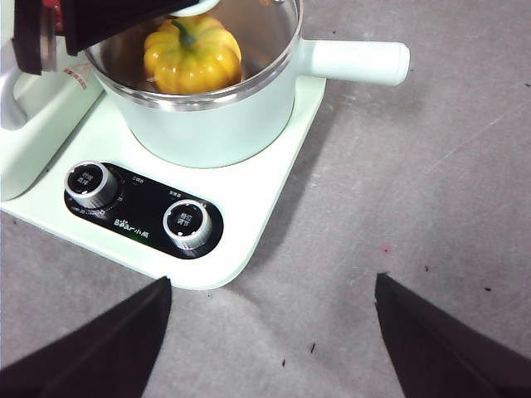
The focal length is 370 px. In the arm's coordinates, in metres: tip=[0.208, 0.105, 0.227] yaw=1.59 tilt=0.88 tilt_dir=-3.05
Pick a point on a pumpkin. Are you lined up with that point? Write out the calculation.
Pumpkin: pixel (193, 54)
Where the gripper would land, going straight down: (289, 357)
Error right in the image ≈ -0.072 m
Error up in the image ≈ 0.212 m
Image right, in the arm's axes = (cos(yaw), sin(yaw)) = (cos(1.59), sin(1.59)) = (-0.019, 1.000)
Image up, in the arm's axes = (-sin(yaw), cos(yaw)) = (-1.000, -0.019)
Move = error right * image right + error up * image up = -0.072 * (-0.019, 1.000) + 0.212 * (-1.000, -0.019) = (-0.211, -0.076) m
Target = tip + move = (0.208, 0.105) + (-0.211, -0.076) = (-0.003, 0.029) m
Distance to move = sqrt((-0.211)^2 + (-0.076)^2) = 0.224 m
Lined up (within 0.02 m)? 0.224 >= 0.02, so no
